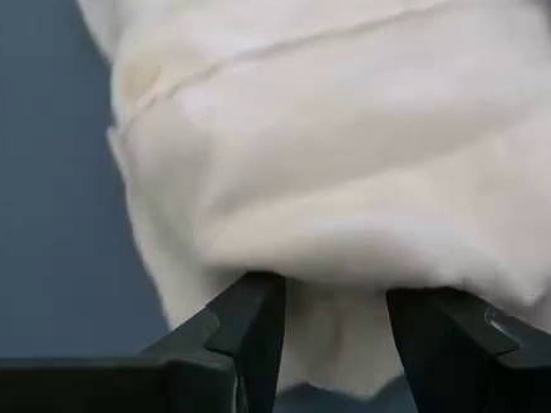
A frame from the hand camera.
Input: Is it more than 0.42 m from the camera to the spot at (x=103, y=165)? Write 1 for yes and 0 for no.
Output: 0
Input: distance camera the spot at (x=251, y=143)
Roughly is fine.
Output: 0.12 m
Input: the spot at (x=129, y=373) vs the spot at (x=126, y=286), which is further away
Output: the spot at (x=126, y=286)
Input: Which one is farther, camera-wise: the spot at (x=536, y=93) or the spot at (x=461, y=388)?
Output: the spot at (x=536, y=93)
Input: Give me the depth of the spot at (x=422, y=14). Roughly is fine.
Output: 0.14 m
